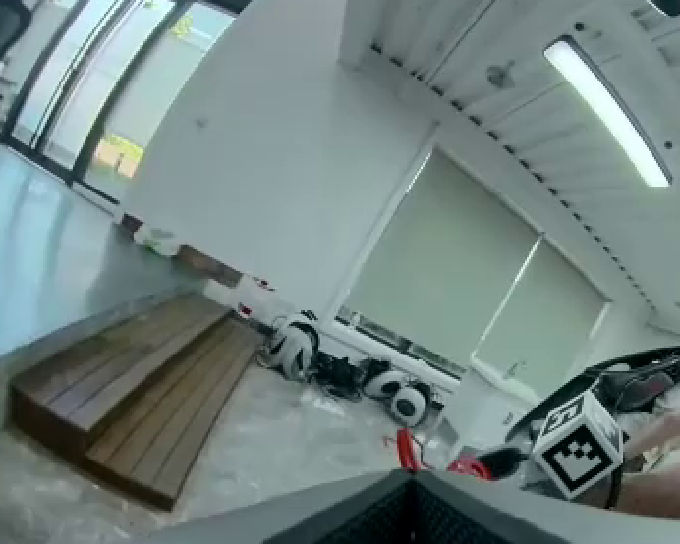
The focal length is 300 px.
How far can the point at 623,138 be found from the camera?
1.224 m

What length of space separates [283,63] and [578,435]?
3379 millimetres

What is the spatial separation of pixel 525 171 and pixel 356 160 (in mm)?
1827

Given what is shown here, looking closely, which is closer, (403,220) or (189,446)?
(189,446)

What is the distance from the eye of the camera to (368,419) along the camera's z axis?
7.123 feet

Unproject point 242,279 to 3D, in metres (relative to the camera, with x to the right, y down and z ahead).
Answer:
(-0.890, 0.059, 2.778)

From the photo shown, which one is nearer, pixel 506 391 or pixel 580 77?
pixel 580 77

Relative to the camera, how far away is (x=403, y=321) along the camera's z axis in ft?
10.244

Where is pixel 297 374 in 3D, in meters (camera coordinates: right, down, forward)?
(-0.341, 0.765, 2.209)

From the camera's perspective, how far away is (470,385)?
7.704 feet

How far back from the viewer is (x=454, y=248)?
3.080 metres

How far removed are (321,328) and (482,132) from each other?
2599 millimetres

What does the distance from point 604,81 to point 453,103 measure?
1.756m

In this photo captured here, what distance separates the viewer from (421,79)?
2.667 meters

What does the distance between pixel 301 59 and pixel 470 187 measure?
6.963 ft

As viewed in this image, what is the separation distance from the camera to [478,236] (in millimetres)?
3087

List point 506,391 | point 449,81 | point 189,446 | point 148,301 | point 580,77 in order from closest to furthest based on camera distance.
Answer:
point 189,446 < point 580,77 < point 148,301 < point 506,391 < point 449,81

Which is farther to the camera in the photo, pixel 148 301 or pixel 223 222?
pixel 223 222

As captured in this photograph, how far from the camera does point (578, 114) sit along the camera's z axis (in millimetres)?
1699

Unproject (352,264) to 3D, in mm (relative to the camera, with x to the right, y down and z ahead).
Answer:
(120, -78, 2923)

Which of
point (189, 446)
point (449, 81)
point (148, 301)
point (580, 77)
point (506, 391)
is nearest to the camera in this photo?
point (189, 446)

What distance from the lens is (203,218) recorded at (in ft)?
9.123

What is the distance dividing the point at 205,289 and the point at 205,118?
1568mm
